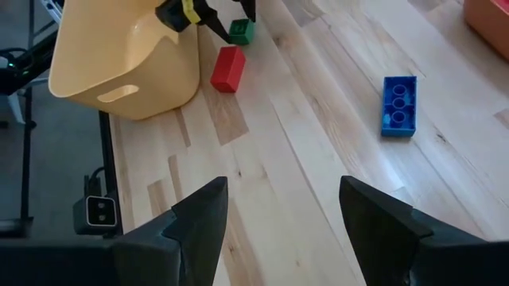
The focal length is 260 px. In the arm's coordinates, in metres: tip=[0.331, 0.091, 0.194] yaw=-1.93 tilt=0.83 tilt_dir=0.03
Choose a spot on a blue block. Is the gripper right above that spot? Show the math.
Blue block: at (398, 105)
Going straight down, the gripper lands at: (338, 226)
Gap right in the picture ≈ 0.080 m
Gap up in the picture ≈ 0.124 m
Picture right, in the arm's axes = (cos(yaw), sin(yaw)) = (cos(-1.93), sin(-1.93)) = (-0.352, -0.936)
Picture up, in the arm's axes = (-sin(yaw), cos(yaw)) = (0.936, -0.352)
Move = gap right * picture right + gap up * picture up = 0.080 * (-0.352, -0.936) + 0.124 * (0.936, -0.352) = (0.088, -0.119) m
New position = tip + move = (0.331, 0.091) + (0.088, -0.119) = (0.419, -0.028) m
Length of the move = sqrt(0.088^2 + (-0.119)^2) = 0.148 m
Lined up (within 0.02 m)? 0.148 >= 0.02, so no
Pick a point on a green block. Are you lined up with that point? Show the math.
Green block: at (241, 29)
Going straight down, the gripper lands at: (338, 226)
Gap right in the picture ≈ -0.107 m
Gap up in the picture ≈ 0.287 m
Picture right, in the arm's axes = (cos(yaw), sin(yaw)) = (cos(-1.93), sin(-1.93)) = (-0.352, -0.936)
Picture up, in the arm's axes = (-sin(yaw), cos(yaw)) = (0.936, -0.352)
Move = gap right * picture right + gap up * picture up = -0.107 * (-0.352, -0.936) + 0.287 * (0.936, -0.352) = (0.306, -0.001) m
New position = tip + move = (0.331, 0.091) + (0.306, -0.001) = (0.637, 0.090) m
Length of the move = sqrt(0.306^2 + (-0.001)^2) = 0.306 m
Lined up (within 0.02 m)? 0.306 >= 0.02, so no
